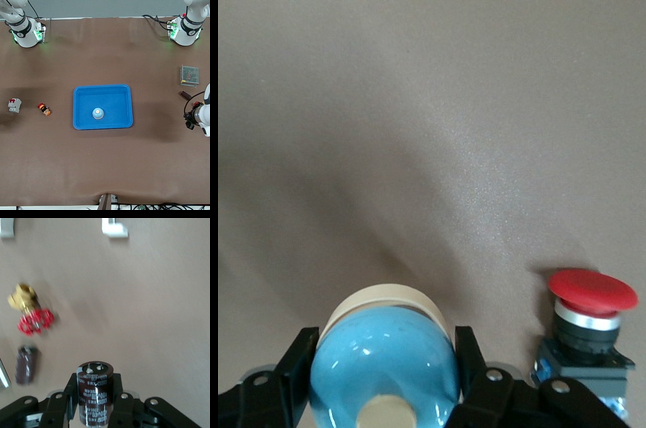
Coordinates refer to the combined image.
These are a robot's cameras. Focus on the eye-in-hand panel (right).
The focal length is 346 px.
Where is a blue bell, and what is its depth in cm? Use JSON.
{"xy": [385, 374], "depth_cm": 11.4}
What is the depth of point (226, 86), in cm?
16.7
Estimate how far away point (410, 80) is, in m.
0.167
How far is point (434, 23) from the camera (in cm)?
16.3
